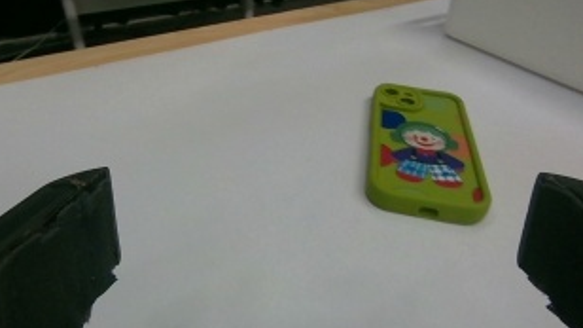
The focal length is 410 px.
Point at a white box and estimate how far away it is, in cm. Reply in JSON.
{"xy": [576, 16], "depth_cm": 36.9}
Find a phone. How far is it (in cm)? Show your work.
Location: (426, 179)
Opposite edges: (370, 149), (480, 157)
Size in the image = √((480 - 370)² + (157 - 149)²) = 110 px
Physical size ≈ 7.5 cm
Distance = focal length × physical size / size in the image = 410 × 7.5 / 110 = 28.0 cm
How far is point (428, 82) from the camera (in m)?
0.396
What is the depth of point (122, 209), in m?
0.245
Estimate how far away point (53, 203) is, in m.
0.073
